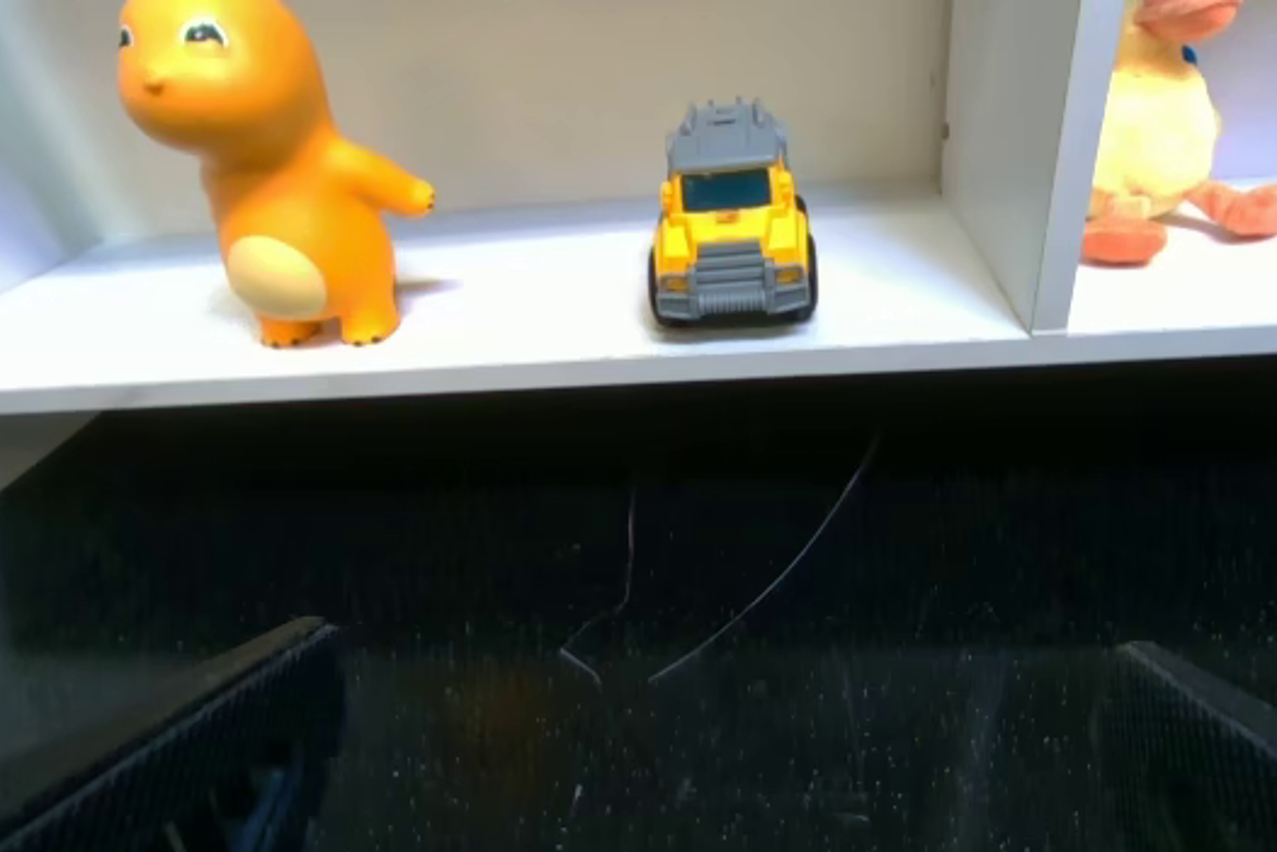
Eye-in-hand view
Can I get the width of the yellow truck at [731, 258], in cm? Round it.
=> 5 cm
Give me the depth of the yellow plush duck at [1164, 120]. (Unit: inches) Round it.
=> 12 in
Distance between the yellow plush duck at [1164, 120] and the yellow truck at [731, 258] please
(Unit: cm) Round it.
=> 19 cm
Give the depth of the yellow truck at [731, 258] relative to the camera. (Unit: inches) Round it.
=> 11 in
